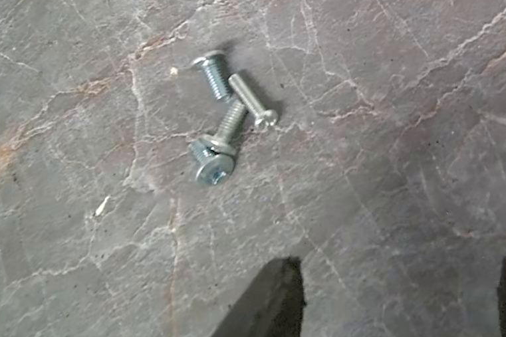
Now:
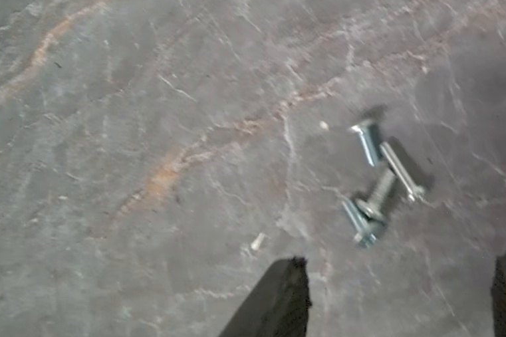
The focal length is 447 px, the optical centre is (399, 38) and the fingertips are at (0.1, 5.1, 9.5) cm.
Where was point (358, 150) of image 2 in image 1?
[206, 85]
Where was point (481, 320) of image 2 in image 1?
[336, 238]
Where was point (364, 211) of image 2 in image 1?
[209, 145]
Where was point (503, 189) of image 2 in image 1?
[356, 101]
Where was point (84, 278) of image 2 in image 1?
out of view
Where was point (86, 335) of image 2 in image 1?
out of view
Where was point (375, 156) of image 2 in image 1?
[223, 89]
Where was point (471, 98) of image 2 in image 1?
[322, 17]
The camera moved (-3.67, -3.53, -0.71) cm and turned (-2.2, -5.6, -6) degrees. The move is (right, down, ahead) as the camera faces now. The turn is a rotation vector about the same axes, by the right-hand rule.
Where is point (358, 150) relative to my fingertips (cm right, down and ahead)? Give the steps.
In image 1: (206, 85)
Lens distortion: small
With the camera's turn undone = (206, 85) rotated by (2.2, 5.6, 6) degrees = (253, 49)
Disparity in x = 253 - 358 = -105 px
Pixels from centre = 253 - 399 = -146 px
Depth = (focal length × move right - pixels from centre × move ahead) / disparity = (447 × (-3.67) - (-146) × (-0.71)) / (-105) = (-1640.49 - 103.66) / (-105) = -1744.15 / (-105) = 16.6 cm
Right of the camera ≈ -1.5 cm
Down from the camera ≈ 3.9 cm
Offset = (right, down, depth) - fingertips = (-1.5, 3.9, 16.6) - (0.1, 5.1, 9.5) = (-1.6, -1.2, 7.1) cm
Is that point where the fingertips would close? no
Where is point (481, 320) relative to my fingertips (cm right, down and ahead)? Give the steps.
In image 1: (336, 238)
Lens distortion: small
With the camera's turn undone = (336, 238) rotated by (2.2, 5.6, 6) degrees = (362, 211)
Disparity in x = 362 - 481 = -119 px
Pixels from centre = 362 - 399 = -37 px
Depth = (focal length × move right - pixels from centre × move ahead) / disparity = (447 × (-3.67) - (-37) × (-0.71)) / (-119) = (-1640.49 - 26.27) / (-119) = -1666.76 / (-119) = 14.0 cm
Right of the camera ≈ 2.6 cm
Down from the camera ≈ 8.3 cm
Offset = (right, down, depth) - fingertips = (2.6, 8.3, 14.0) - (0.1, 5.1, 9.5) = (2.5, 3.2, 4.5) cm
Is that point where the fingertips would close? no
